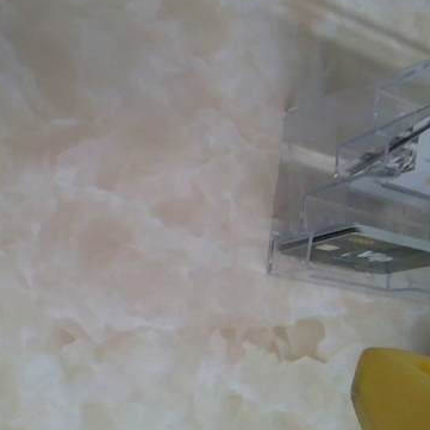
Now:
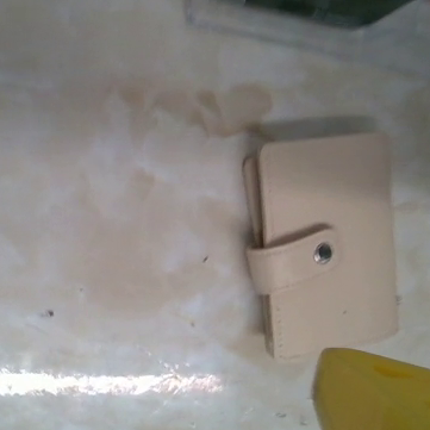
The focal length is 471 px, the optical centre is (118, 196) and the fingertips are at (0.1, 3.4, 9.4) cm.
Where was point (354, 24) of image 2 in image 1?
[381, 272]
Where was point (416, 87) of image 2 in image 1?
[423, 313]
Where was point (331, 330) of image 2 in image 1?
out of view
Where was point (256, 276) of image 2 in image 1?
out of view
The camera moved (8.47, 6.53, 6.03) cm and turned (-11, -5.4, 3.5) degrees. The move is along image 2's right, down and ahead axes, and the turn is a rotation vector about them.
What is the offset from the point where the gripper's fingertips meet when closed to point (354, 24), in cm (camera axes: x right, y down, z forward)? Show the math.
Match in image 1: (381, 272)
Lens distortion: small
With the camera's turn undone = (381, 272) rotated by (11, 5.4, -3.5) degrees = (441, 164)
Parallax in y = 164 - 24 = 140 px
Pixels from centre = 164 - 196 = -32 px
Depth = (focal length * move down - pixels from centre * move ahead) / parallax = (471 * 6.53 - (-32) * 6.03) / 140 = (3075.63 - (-192.96)) / 140 = 3268.59 / 140 = 23.3 cm
Right of the camera ≈ 11.8 cm
Down from the camera ≈ -8.7 cm
From the fingertips = (right, down, depth) - fingertips = (11.8, -8.7, 23.3) - (0.1, 3.4, 9.4) = (11.7, -12.1, 13.9) cm
Is that point where the fingertips would close? no
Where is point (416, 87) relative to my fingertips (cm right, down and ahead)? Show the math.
Match in image 1: (423, 313)
Lens distortion: small
With the camera's turn undone = (423, 313) rotated by (11, 5.4, -3.5) degrees = (485, 204)
Parallax in y = 204 - 87 = 117 px
Pixels from centre = 204 - 196 = 8 px
Depth = (focal length * move down - pixels from centre * move ahead) / parallax = (471 * 6.53 - 8 * 6.03) / 117 = (3075.63 - 48.24) / 117 = 3027.39 / 117 = 25.9 cm
Right of the camera ≈ 16.6 cm
Down from the camera ≈ -6.1 cm
From the fingertips = (right, down, depth) - fingertips = (16.6, -6.1, 25.9) - (0.1, 3.4, 9.4) = (16.5, -9.5, 16.5) cm
Is that point where the fingertips would close? no
